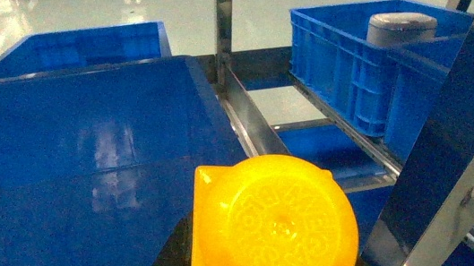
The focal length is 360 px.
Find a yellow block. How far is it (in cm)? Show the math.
Location: (275, 251)
Edges: (192, 254), (355, 261)
Span in the image = √((355 - 192)² + (261 - 254)²) = 163 px
Physical span ≈ 3.1 cm
Depth = focal length · physical span / span in the image = 360 · 3.1 / 163 = 6.8 cm
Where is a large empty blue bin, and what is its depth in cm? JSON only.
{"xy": [56, 198], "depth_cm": 52.7}
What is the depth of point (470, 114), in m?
0.179
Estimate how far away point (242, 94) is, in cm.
78.2
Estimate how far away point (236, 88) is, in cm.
84.3
